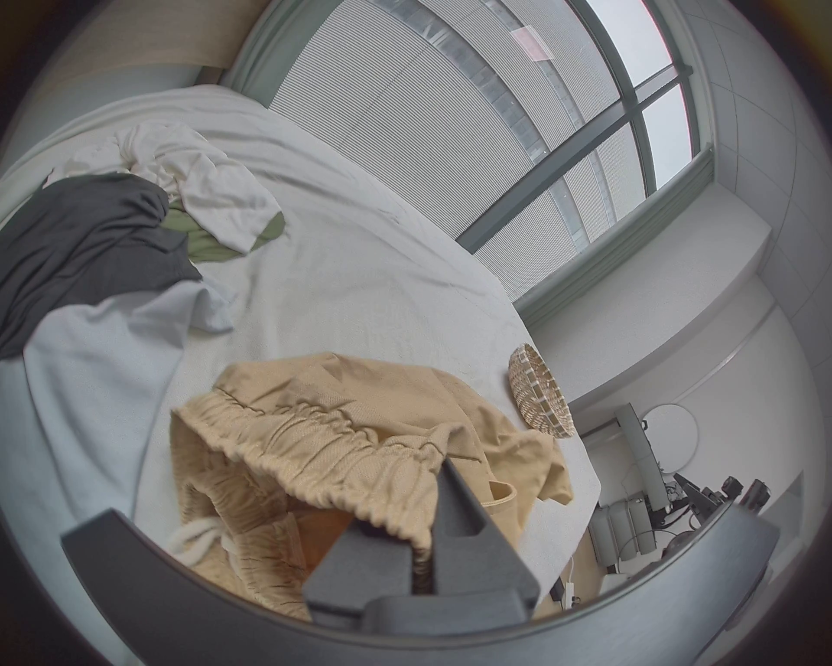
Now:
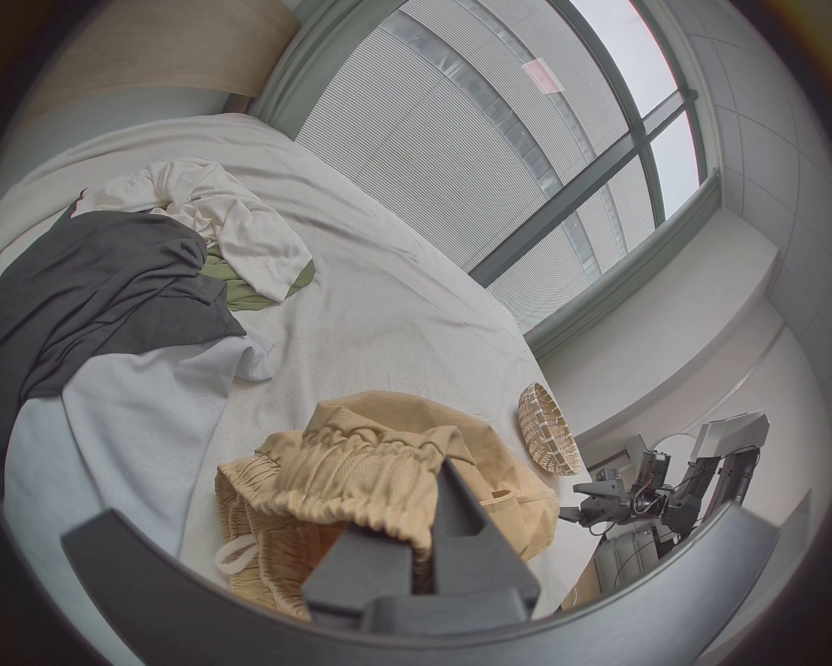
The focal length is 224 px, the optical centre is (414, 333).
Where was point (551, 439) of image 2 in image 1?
[544, 399]
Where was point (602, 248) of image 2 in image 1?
[591, 216]
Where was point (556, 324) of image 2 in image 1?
[544, 292]
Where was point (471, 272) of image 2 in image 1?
[456, 239]
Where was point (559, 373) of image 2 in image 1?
[548, 342]
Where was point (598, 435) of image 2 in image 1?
[588, 404]
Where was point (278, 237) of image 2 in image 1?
[244, 189]
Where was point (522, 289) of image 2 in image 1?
[509, 256]
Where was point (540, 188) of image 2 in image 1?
[528, 157]
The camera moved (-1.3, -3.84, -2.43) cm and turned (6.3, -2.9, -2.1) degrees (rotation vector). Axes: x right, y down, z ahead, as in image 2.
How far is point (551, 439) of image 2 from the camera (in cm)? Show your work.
In image 1: (544, 399)
Lens distortion: too large to triangulate
Depth by eye ≈ 41.7 cm
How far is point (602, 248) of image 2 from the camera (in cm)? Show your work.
In image 1: (591, 216)
Lens distortion: too large to triangulate
Depth by eye ≈ 129.6 cm
